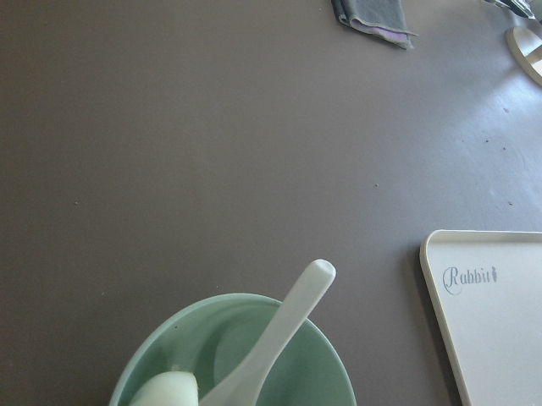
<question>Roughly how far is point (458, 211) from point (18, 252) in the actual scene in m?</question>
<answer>0.414</answer>
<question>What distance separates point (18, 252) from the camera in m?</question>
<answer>0.230</answer>
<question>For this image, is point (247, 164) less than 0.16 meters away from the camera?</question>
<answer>nope</answer>
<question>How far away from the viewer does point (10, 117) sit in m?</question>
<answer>0.260</answer>
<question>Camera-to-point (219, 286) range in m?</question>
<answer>0.277</answer>
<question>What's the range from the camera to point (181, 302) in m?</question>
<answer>0.260</answer>
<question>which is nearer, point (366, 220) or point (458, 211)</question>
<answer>point (366, 220)</answer>
